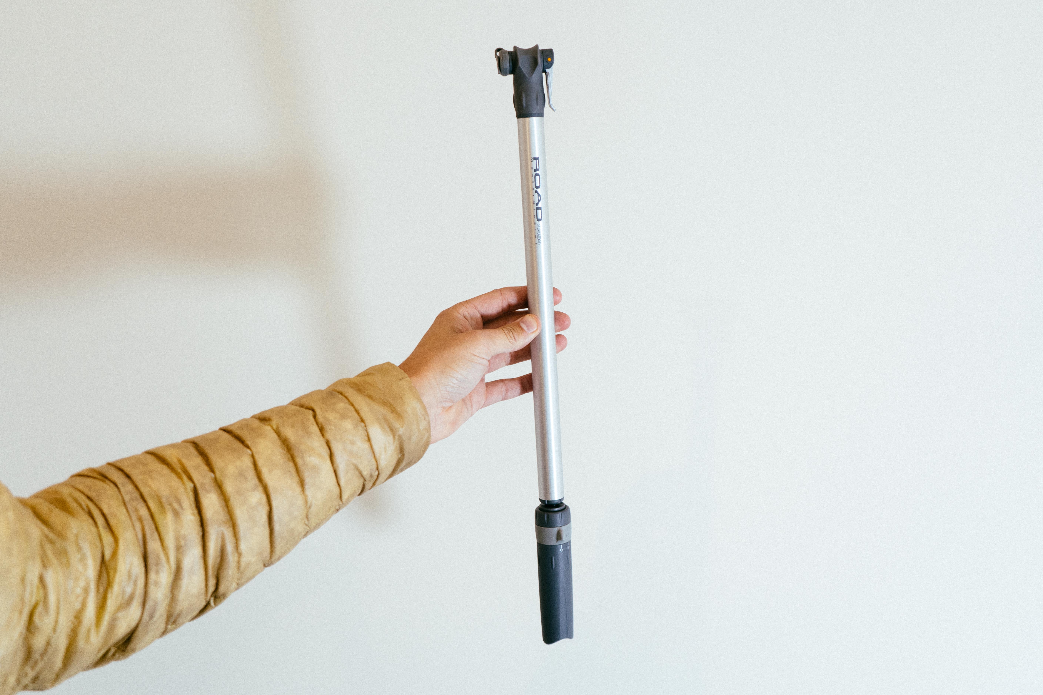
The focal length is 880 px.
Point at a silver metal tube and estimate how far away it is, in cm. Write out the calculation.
Position in the image: (539, 309)
Edge pixels: (530, 118), (552, 499)
Apparent size = sqrt((552 - 530)^2 + (499 - 118)^2) = 382 px
True size: about 29.6 cm
Depth = focal length * true size / apparent size = 880 * 29.6 / 382 = 68.2 cm
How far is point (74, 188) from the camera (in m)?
0.754
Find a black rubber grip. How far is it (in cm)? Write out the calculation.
Position in the image: (555, 576)
Edge pixels: (553, 505), (557, 640)
Apparent size = sqrt((557 - 553)^2 + (640 - 505)^2) = 135 px
True size: about 10.6 cm
Depth = focal length * true size / apparent size = 880 * 10.6 / 135 = 69.1 cm
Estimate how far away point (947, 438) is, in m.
0.800
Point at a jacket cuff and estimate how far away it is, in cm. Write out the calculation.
Position in the image: (389, 417)
Edge pixels: (370, 367), (408, 467)
Apparent size = sqrt((408 - 370)^2 + (467 - 367)^2) = 107 px
True size: about 7.6 cm
Depth = focal length * true size / apparent size = 880 * 7.6 / 107 = 62.5 cm
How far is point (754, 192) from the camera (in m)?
0.758
